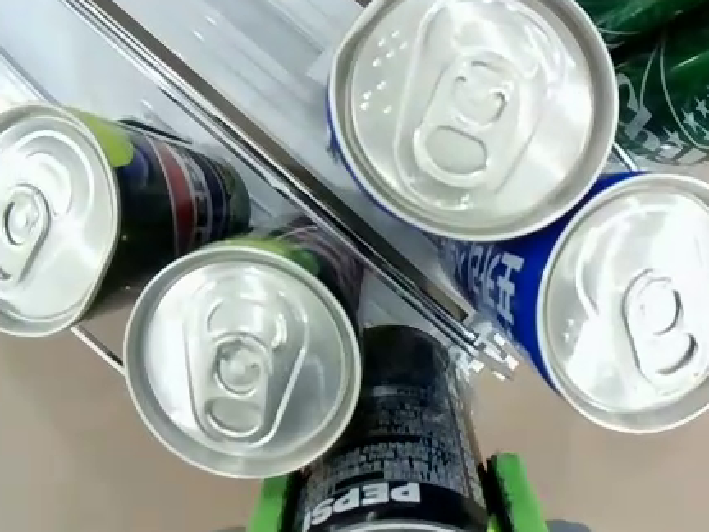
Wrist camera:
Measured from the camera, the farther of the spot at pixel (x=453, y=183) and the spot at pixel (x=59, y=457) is the spot at pixel (x=59, y=457).
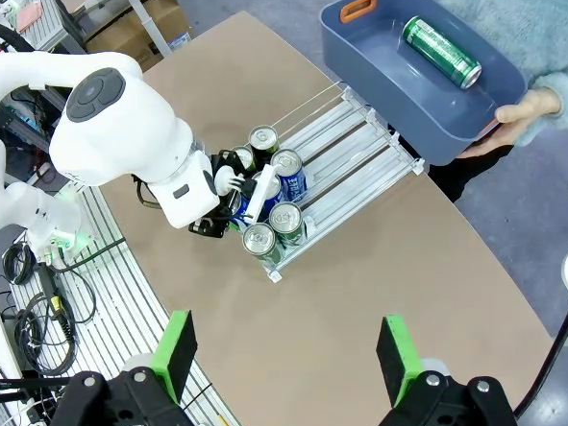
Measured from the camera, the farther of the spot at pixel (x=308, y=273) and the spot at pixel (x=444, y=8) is the spot at pixel (x=308, y=273).
